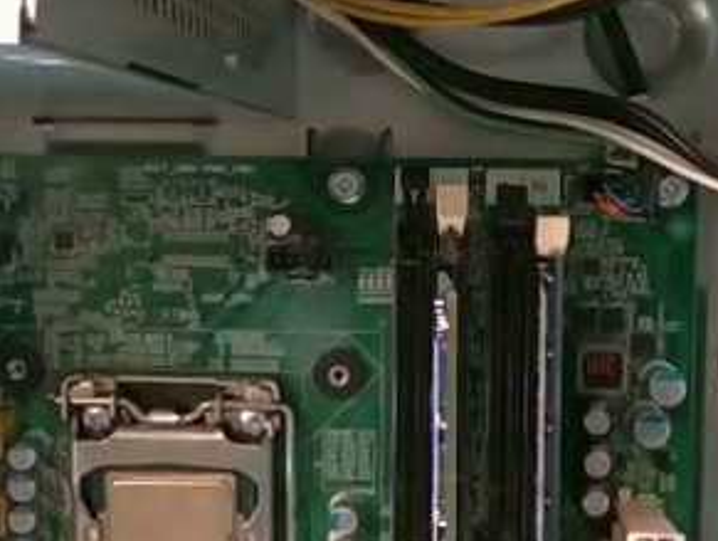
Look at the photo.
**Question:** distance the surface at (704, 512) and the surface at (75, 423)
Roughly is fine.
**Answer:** 6 inches.

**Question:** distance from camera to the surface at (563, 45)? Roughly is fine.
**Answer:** 9 inches.

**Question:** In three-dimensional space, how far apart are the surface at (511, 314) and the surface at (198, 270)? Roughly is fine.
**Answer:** 3 inches.

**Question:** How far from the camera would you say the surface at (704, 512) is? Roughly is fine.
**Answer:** 9 inches.

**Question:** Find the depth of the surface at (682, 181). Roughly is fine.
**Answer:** 8 inches.

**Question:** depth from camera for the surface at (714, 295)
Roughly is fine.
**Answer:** 9 inches.

